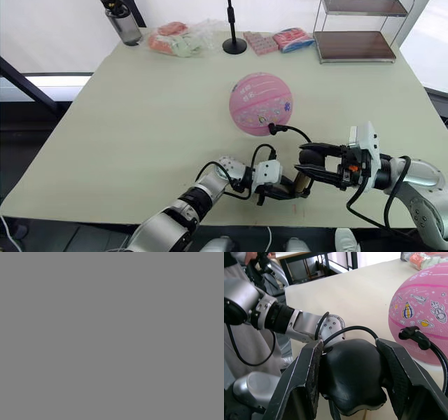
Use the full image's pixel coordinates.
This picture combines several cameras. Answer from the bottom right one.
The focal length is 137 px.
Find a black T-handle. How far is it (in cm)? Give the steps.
Location: (351, 374)
Edge pixels: (319, 379), (384, 375)
Apparent span = sqrt((384 - 319)^2 + (379 - 375)^2) = 65 px
Actual span ≈ 3.7 cm
Distance from the camera = focal length * actual span / apparent span = 137 * 3.7 / 65 = 7.8 cm
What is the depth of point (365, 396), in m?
0.07
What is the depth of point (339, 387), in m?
0.07
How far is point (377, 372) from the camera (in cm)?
7.2
